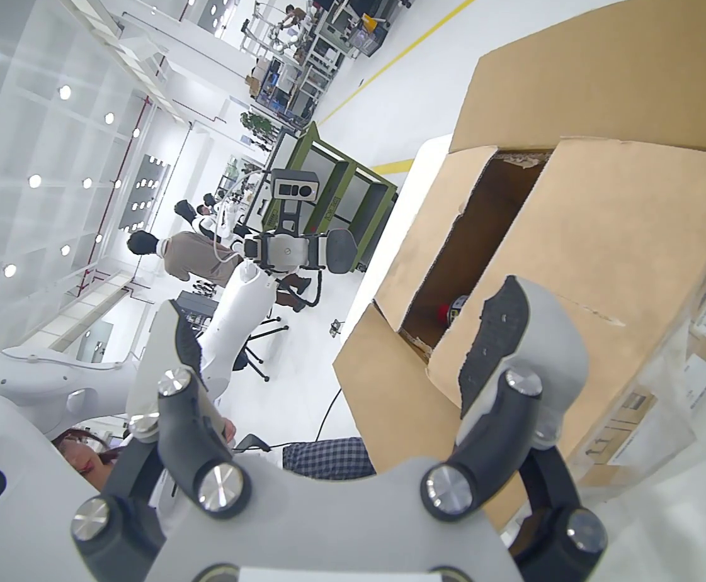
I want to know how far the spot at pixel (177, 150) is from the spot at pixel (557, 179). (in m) 7.04 metres.
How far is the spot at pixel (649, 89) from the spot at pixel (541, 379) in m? 0.25 metres.
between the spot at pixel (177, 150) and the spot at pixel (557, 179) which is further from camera The spot at pixel (177, 150).
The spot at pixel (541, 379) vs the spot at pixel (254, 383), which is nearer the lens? The spot at pixel (541, 379).
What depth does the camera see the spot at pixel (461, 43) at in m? 2.12 metres.
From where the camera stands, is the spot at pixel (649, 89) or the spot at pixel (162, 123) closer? The spot at pixel (649, 89).
